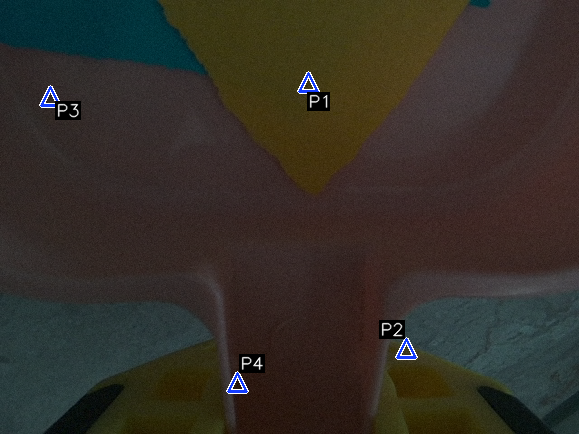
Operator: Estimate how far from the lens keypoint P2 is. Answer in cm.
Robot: around 7.5 cm
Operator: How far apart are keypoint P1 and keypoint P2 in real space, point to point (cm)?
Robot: around 6.0 cm
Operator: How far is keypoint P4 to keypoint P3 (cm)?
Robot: around 7.1 cm
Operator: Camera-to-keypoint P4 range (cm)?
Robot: around 6.0 cm
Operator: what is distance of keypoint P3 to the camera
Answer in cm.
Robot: around 7.5 cm
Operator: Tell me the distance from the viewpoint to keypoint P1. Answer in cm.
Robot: around 7.5 cm
